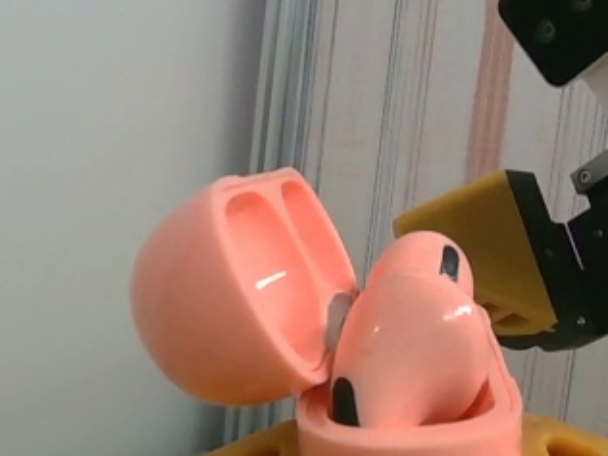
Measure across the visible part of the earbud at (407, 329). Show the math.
Physical size ~ 1.4 cm
Edges: (341, 329), (491, 329)
Apparent size = 491 - 341 = 150 px
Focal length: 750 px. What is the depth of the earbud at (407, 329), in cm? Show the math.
Distance from the camera = focal length * physical size / apparent size = 750 * 1.4 / 150 = 7.0 cm
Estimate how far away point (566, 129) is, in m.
0.74
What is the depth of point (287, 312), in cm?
7.4
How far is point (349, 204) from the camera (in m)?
0.84
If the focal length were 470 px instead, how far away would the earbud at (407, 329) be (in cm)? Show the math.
Distance from the camera = focal length * physical size / apparent size = 470 * 1.4 / 150 = 4.4 cm
